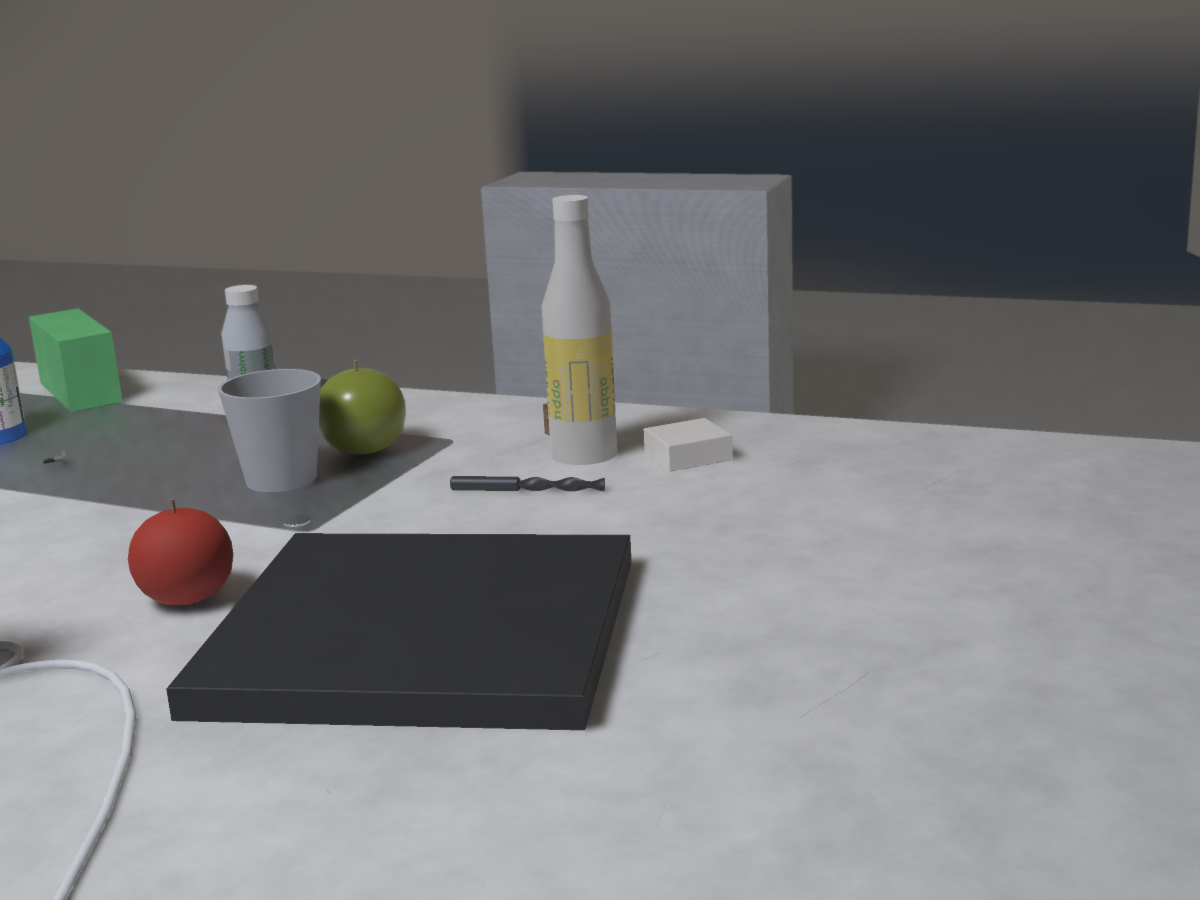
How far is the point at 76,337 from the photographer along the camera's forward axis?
155.5cm

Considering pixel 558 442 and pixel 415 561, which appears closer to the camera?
pixel 415 561

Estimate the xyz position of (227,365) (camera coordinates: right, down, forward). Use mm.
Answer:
(-358, -81, 1466)

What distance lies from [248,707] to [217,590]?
0.192m

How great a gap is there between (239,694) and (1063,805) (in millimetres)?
482

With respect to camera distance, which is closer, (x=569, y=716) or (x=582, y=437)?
(x=569, y=716)

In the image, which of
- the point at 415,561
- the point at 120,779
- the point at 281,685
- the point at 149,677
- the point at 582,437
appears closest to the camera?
the point at 120,779

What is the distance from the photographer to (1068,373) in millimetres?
4640

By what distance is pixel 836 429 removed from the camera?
140.4 centimetres

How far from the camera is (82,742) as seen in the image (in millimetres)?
922

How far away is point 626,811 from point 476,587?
10.60 inches

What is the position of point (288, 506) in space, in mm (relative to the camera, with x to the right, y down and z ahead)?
(-262, 47, 1282)

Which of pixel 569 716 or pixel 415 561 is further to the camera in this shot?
pixel 415 561

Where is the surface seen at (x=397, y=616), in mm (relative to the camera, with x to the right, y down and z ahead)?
(-135, 111, 1013)

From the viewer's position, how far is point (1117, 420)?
420.5cm

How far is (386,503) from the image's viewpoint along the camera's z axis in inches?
50.41

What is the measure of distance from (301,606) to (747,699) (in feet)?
1.031

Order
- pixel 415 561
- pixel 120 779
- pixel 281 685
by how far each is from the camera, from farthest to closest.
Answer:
pixel 415 561 > pixel 281 685 > pixel 120 779

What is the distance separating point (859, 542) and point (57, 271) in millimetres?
6336

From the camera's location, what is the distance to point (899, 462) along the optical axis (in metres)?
1.313

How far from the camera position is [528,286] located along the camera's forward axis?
11.646ft

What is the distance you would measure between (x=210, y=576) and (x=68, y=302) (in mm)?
5543

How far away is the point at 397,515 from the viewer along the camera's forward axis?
1.253 m
